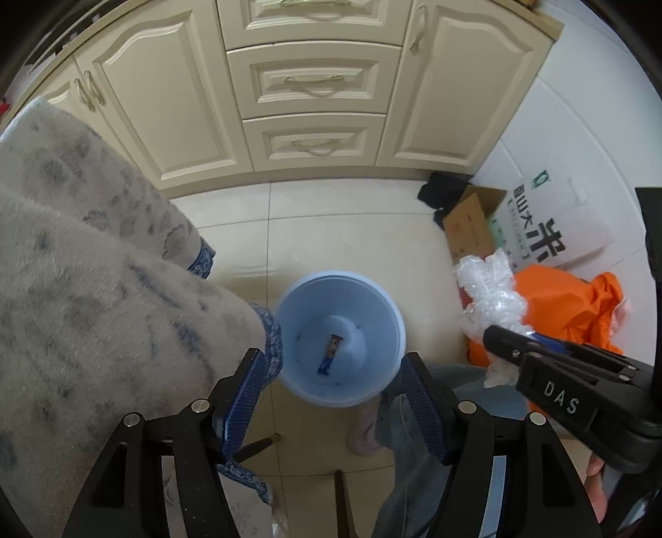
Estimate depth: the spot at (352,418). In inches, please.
25.0 inches
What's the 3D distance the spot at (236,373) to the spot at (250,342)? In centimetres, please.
8.2 centimetres
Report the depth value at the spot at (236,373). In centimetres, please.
9.3 centimetres
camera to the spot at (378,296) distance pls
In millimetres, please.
477 millimetres
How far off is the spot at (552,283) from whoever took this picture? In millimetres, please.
339 millimetres
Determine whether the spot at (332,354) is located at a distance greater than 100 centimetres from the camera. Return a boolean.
false
